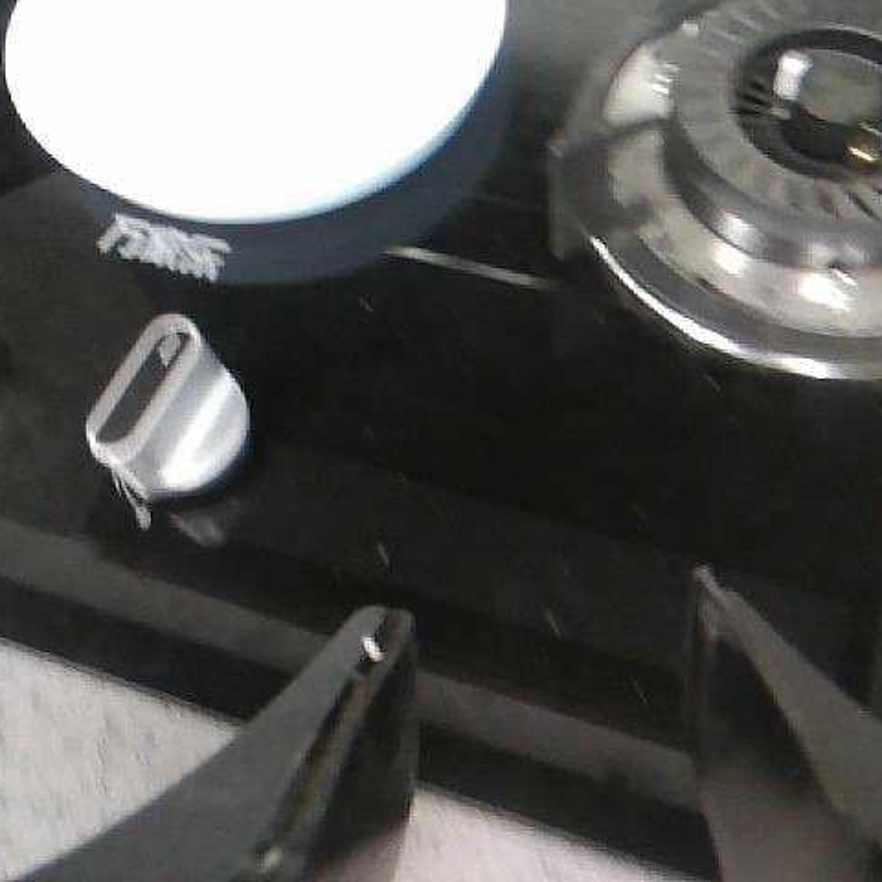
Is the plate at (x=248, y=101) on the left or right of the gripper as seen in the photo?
Left.
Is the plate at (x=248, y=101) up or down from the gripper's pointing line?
Up.
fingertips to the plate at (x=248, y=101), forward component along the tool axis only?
About 269mm.
